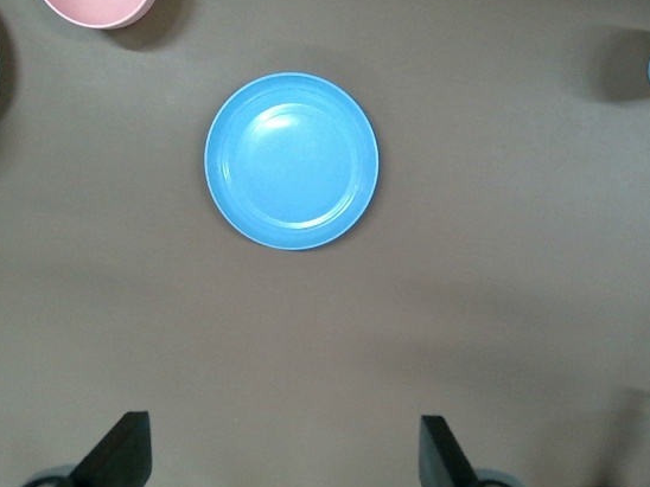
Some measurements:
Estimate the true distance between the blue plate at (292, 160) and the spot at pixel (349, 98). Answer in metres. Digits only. 0.095
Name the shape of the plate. round, like a circle
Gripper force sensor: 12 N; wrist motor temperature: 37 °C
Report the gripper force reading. The gripper force reading is 12 N.
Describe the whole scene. A glossy blue plate lies on a plain grayish-beige surface, with part of a pink, rounded dish cut off at the top left. Two dark gripper fingers reach in from the bottom edge, and soft shadows fall near the edges of the view.
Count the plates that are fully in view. There is one plate fully in view.
